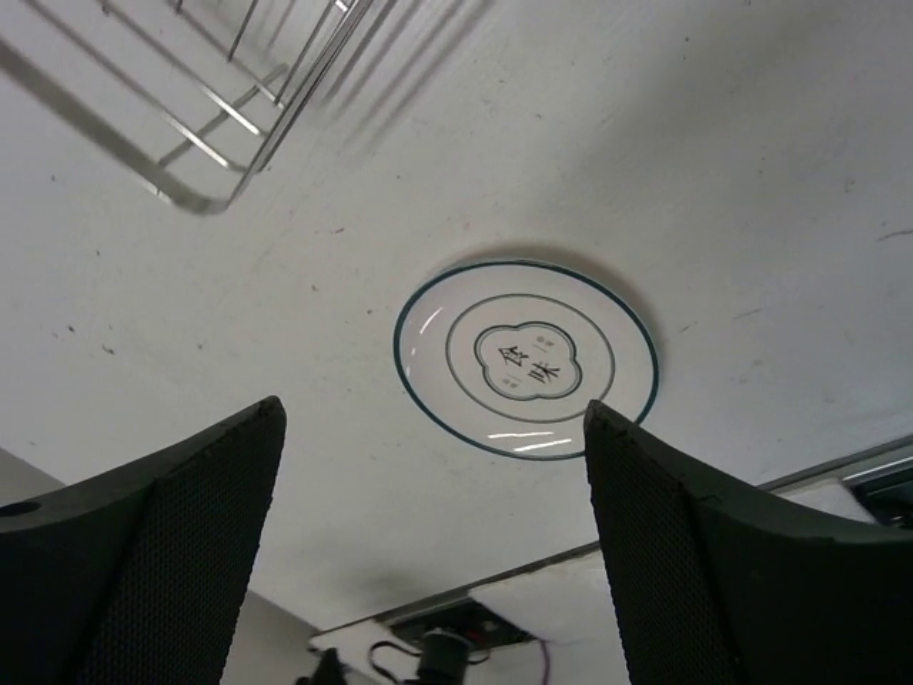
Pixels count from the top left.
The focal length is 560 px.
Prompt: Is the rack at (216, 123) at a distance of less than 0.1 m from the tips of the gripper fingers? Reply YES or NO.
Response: NO.

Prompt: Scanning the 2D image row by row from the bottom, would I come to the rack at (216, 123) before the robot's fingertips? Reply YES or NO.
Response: NO.

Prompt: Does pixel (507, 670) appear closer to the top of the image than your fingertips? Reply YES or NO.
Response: NO.

